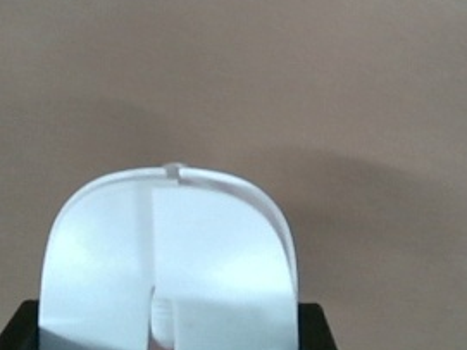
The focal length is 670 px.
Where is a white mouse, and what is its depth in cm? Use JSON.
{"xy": [169, 280], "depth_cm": 12.9}
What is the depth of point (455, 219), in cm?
18.1
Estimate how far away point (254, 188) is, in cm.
13.6
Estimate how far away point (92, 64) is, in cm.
19.4
